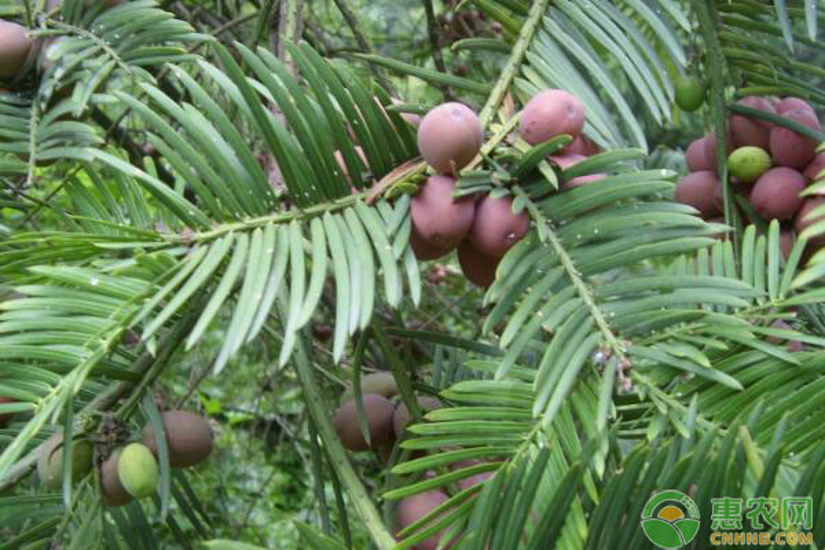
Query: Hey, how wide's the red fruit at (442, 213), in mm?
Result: 18 millimeters
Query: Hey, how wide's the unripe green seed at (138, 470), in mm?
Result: 13 millimeters
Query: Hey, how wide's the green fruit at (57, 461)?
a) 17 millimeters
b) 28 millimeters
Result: a
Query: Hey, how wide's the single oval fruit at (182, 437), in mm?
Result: 20 millimeters
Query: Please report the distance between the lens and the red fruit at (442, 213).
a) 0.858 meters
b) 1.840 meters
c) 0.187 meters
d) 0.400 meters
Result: d
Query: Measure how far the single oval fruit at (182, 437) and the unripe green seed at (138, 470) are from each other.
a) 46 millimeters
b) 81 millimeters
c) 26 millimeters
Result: a
